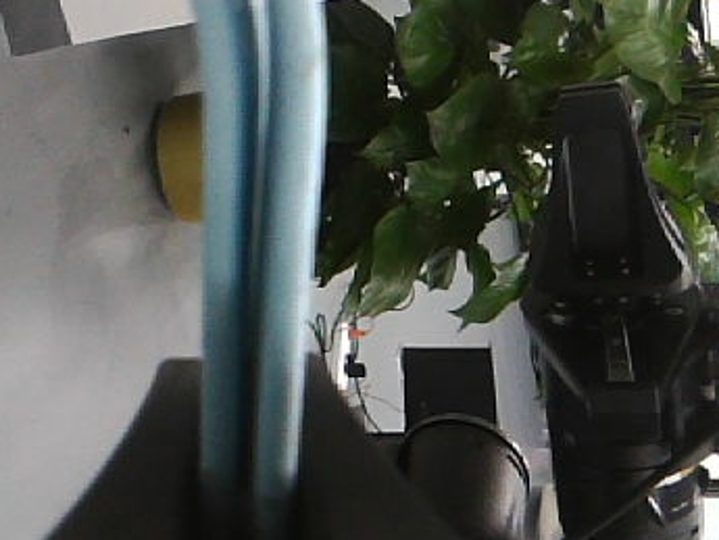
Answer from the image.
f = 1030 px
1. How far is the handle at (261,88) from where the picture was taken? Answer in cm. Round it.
9
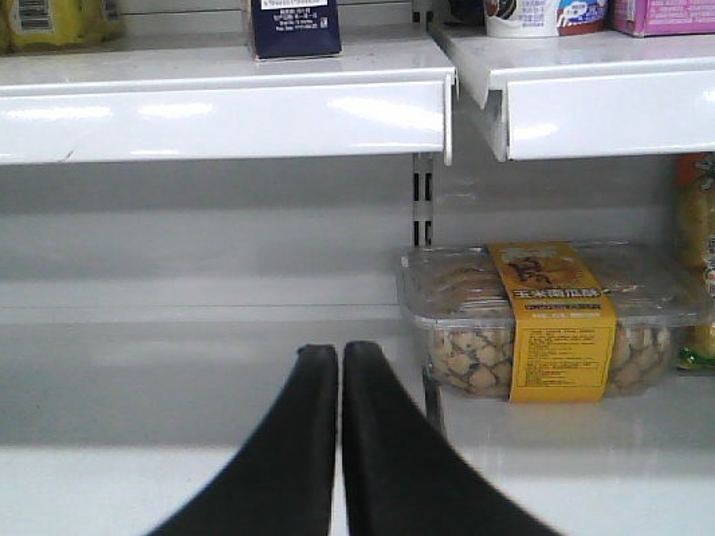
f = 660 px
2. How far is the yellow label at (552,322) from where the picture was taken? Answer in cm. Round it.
51
